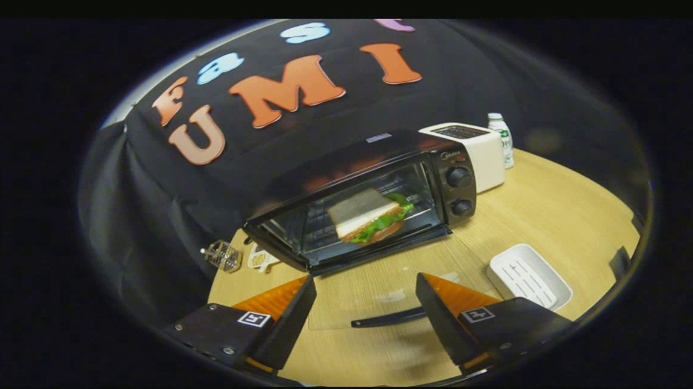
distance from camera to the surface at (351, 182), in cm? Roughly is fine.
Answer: Estimated at 22 centimeters.
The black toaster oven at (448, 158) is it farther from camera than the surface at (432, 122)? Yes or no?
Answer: No
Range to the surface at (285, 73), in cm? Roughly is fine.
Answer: 50 centimeters, roughly.
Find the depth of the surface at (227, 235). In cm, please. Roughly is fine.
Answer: The surface at (227, 235) sits about 92 centimeters away.
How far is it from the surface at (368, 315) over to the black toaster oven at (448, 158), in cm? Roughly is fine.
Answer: roughly 25 centimeters
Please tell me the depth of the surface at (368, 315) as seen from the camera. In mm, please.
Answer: The surface at (368, 315) sits about 206 millimeters away.
